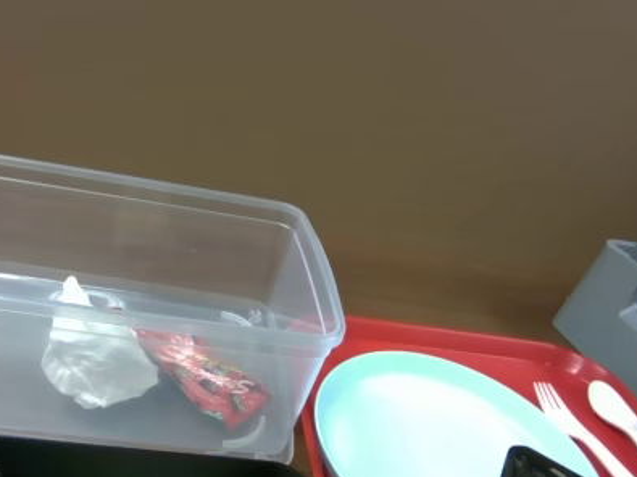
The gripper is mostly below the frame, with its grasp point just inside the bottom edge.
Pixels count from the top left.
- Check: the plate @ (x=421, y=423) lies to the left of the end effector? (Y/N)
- N
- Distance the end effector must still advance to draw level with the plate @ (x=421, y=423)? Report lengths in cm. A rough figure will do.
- 22 centimetres.
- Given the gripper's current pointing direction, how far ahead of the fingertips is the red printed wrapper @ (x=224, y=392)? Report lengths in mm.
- The red printed wrapper @ (x=224, y=392) is 157 millimetres ahead.
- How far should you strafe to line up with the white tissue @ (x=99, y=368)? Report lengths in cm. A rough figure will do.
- Roughly 8 centimetres left for the white tissue @ (x=99, y=368).
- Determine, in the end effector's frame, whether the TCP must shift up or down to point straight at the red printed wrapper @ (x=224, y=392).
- For pointing at the red printed wrapper @ (x=224, y=392), the required vertical shift in the end effector's frame is down.
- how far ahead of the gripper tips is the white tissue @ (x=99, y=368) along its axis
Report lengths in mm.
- 153 millimetres or so.
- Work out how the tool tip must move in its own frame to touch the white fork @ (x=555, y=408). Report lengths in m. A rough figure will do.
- The TCP reaches the white fork @ (x=555, y=408) after a tool-frame translation of 0.24 metres right, 0.20 metres down and 0.26 metres forward.
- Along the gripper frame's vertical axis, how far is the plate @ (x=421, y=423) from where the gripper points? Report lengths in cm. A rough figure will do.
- The gripper's vertical error to the plate @ (x=421, y=423), expressed in its own frame, is 18 centimetres down.
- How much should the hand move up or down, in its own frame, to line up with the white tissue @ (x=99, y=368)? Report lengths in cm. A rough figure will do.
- The TCP, moving up or down in the gripper frame to center on the white tissue @ (x=99, y=368), needs to go 8 centimetres down.
